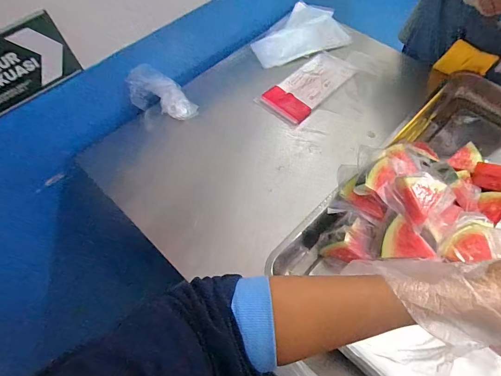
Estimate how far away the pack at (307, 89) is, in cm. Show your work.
Endpoints: (276, 113), (336, 57)
Actual span ~ 18.0 cm
Span in the image = sqrt((336 - 276)**2 + (113 - 57)**2) = 82 px
Focal length ~ 340 px
Depth = focal length * actual span / span in the image = 340 * 18.0 / 82 = 74.6 cm
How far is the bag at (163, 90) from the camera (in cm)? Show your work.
Endpoints: (127, 75), (194, 116)
Actual span ~ 16.8 cm
Span in the image = sqrt((194 - 127)**2 + (116 - 75)**2) = 79 px
Depth = focal length * actual span / span in the image = 340 * 16.8 / 79 = 72.3 cm
